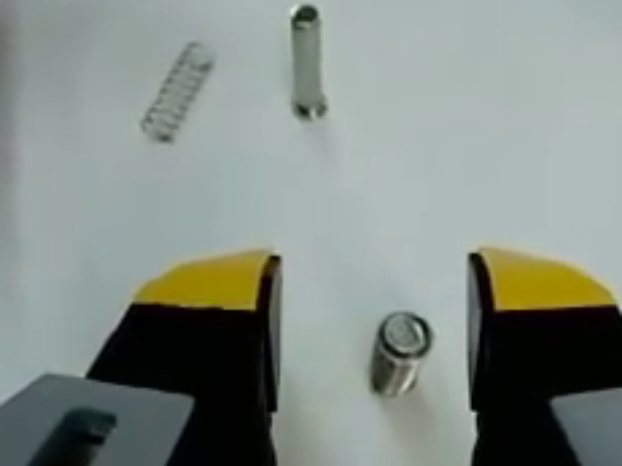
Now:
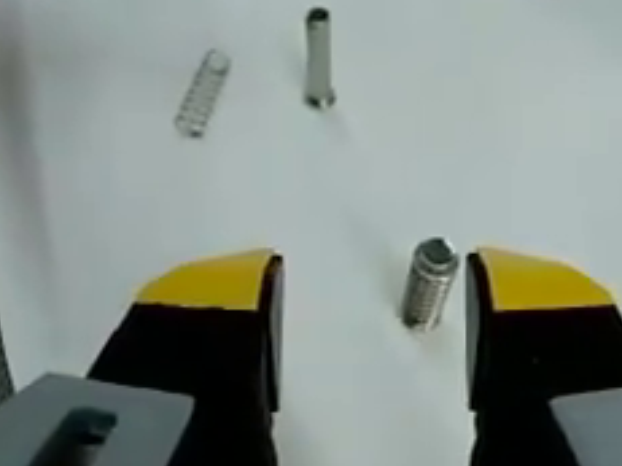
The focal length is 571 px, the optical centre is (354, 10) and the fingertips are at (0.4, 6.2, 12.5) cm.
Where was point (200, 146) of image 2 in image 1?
[170, 151]
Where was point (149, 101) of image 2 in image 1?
[123, 96]
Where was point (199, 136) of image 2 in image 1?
[168, 140]
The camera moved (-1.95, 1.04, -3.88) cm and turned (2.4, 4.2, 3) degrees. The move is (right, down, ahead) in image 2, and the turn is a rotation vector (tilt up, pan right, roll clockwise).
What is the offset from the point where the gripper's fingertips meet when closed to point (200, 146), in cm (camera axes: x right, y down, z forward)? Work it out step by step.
Same point in image 1: (170, 151)
Lens distortion: large, but it mostly cancels out here
Without the rotation = (170, 151) rotated by (-2.4, -4.2, -3) degrees = (129, 192)
Shift in x = 129 - 200 = -71 px
Pixels from centre = 129 - 354 = -225 px
Depth = (focal length * move right - pixels from centre * move ahead) / shift = (571 * (-1.95) - (-225) * (-3.88)) / (-71) = (-1113.45 - 873) / (-71) = -1986.45 / (-71) = 28.0 cm
Right of the camera: about -7.9 cm
Down from the camera: about 7.0 cm
From the fingertips = (right, down, depth) - fingertips = (-7.9, 7.0, 28.0) - (0.4, 6.2, 12.5) = (-8.3, 0.8, 15.5) cm
Would the fingertips close on that exact spot? no
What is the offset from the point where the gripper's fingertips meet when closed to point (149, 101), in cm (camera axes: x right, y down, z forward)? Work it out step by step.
Same point in image 1: (123, 96)
Lens distortion: large, but it mostly cancels out here
Without the rotation = (123, 96) rotated by (-2.4, -4.2, -3) degrees = (76, 138)
Shift in x = 76 - 149 = -73 px
Pixels from centre = 76 - 354 = -278 px
Depth = (focal length * move right - pixels from centre * move ahead) / shift = (571 * (-1.95) - (-278) * (-3.88)) / (-73) = (-1113.45 - 1078.64) / (-73) = -2192.09 / (-73) = 30.0 cm
Right of the camera: about -11.4 cm
Down from the camera: about 5.0 cm
From the fingertips = (right, down, depth) - fingertips = (-11.4, 5.0, 30.0) - (0.4, 6.2, 12.5) = (-11.8, -1.2, 17.5) cm
Would the fingertips close on that exact spot? no
